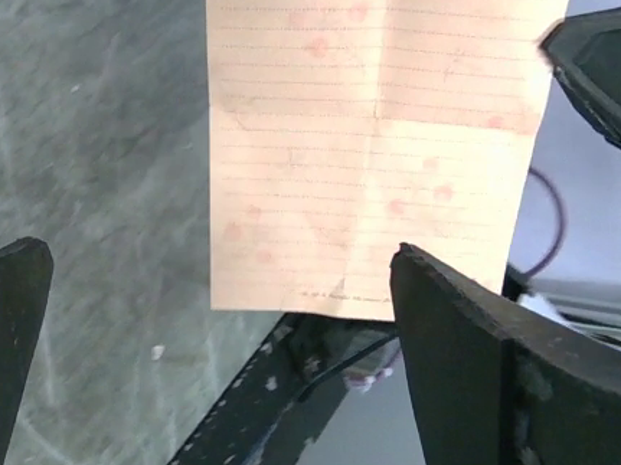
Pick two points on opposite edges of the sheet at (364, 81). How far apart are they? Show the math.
Real size: about 13.9 cm
Edge pixels: (209, 81), (549, 81)
Size in pixels = 549 - 209 = 340 px
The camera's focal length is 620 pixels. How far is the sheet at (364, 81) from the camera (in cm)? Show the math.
Distance from the camera = focal length * real size / size in pixels = 620 * 13.9 / 340 = 25.3 cm
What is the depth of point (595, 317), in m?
0.77
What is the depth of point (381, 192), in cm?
28.3
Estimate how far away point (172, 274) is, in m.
0.43
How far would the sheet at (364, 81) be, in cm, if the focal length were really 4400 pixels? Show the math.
Distance from the camera = focal length * real size / size in pixels = 4400 * 13.9 / 340 = 179.9 cm
